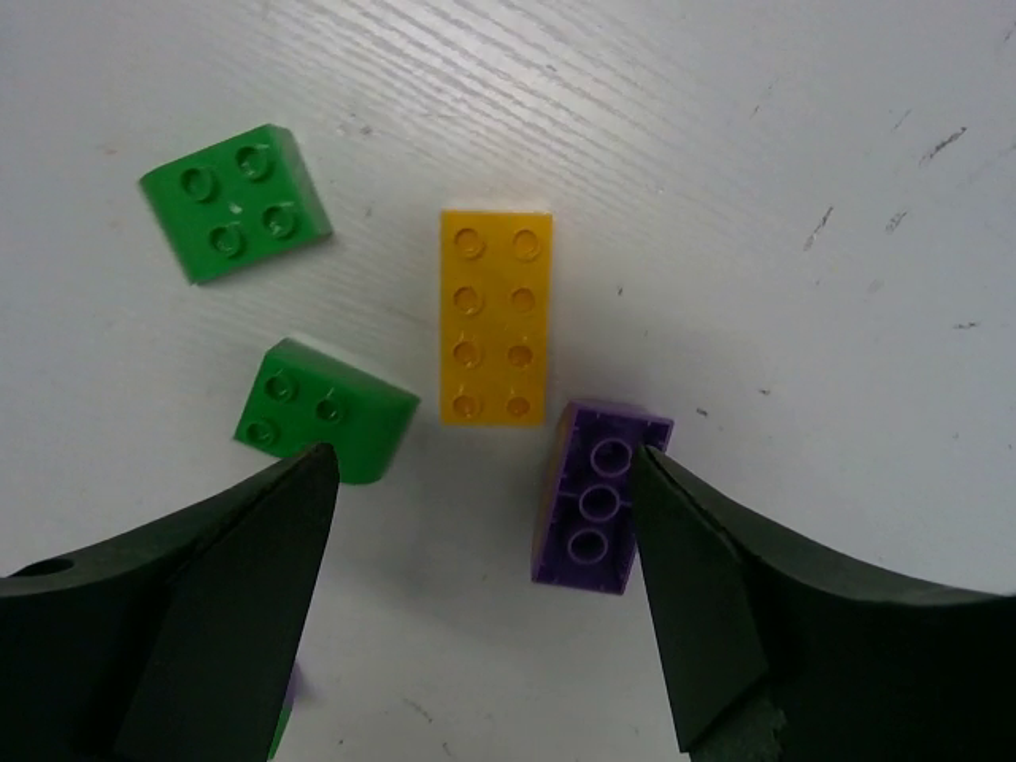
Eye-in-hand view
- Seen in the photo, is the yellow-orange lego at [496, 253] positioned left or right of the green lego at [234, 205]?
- Right
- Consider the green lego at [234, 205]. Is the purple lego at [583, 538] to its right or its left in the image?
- Right
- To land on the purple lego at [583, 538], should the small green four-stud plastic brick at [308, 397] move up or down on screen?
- Down
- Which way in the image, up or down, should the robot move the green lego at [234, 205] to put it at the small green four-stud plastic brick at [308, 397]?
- Down
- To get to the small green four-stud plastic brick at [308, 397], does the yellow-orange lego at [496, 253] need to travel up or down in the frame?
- Down
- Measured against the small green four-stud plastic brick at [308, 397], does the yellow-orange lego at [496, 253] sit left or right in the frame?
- Right
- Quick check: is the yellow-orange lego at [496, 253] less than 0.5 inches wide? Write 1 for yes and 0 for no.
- 0
